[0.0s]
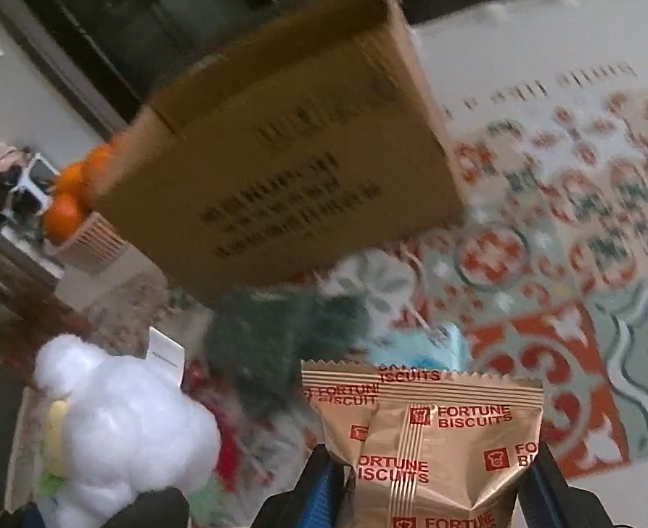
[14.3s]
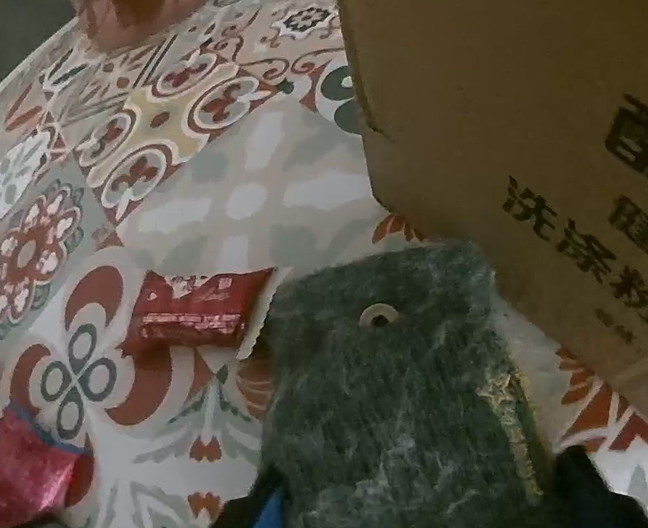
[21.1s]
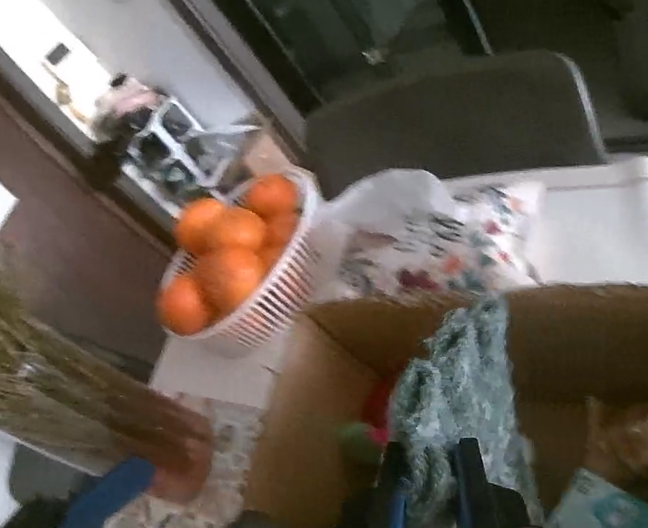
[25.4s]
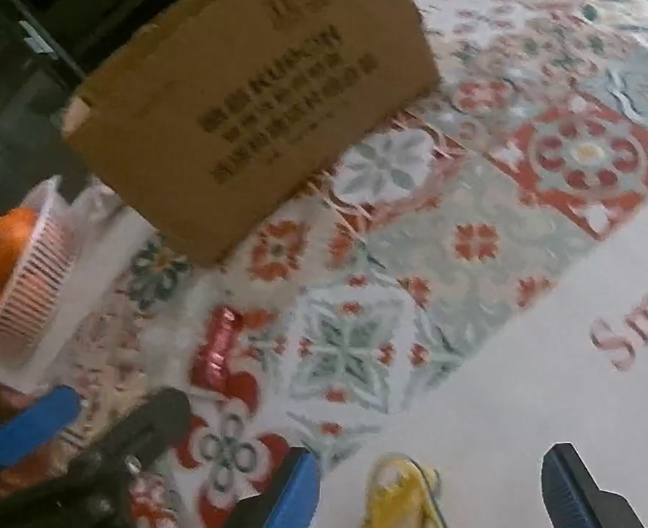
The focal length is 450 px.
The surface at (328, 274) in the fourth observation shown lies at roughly 27.0 cm from the camera.
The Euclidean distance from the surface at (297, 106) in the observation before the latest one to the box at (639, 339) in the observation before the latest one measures 167.7 cm.
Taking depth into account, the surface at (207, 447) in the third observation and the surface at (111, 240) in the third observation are 164.5 cm apart.
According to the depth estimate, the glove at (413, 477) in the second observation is 8.6 cm from the camera.
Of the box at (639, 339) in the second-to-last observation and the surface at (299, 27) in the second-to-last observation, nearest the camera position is the box at (639, 339) in the second-to-last observation.
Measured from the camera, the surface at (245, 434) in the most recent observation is 24.0 cm away.
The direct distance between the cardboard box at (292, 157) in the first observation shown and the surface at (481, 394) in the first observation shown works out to 19.0 cm.
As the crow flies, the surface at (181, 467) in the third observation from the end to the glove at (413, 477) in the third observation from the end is 8.4 cm.
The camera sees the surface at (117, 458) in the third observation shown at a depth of 39.5 cm.
